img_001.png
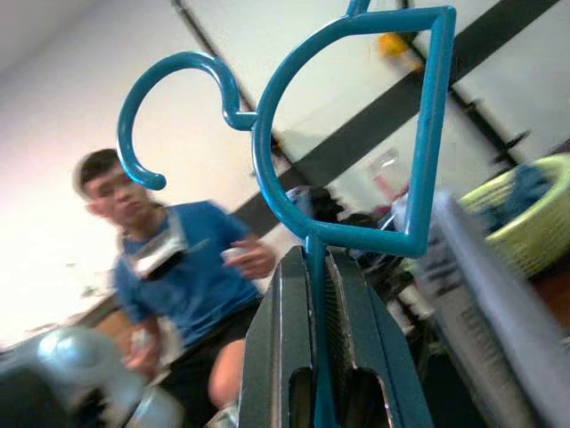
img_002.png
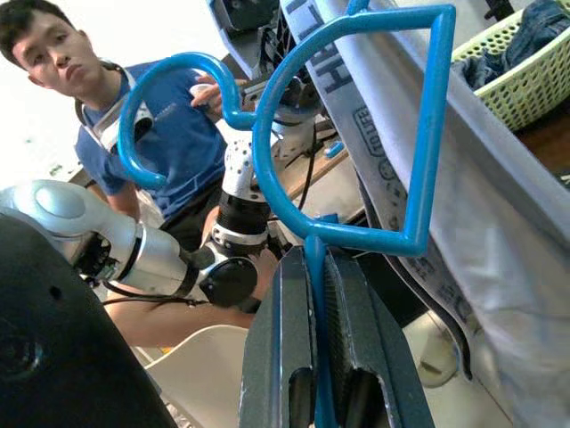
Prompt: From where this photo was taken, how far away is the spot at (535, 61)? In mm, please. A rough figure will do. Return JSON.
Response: {"answer_mm": 417}

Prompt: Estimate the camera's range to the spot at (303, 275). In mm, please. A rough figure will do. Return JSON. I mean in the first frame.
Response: {"answer_mm": 84}

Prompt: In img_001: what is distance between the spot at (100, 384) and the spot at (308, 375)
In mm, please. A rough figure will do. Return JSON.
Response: {"answer_mm": 309}

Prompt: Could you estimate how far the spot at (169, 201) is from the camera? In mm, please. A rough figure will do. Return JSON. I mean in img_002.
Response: {"answer_mm": 1044}

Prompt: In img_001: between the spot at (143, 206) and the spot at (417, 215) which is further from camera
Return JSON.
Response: {"answer": "spot at (143, 206)"}

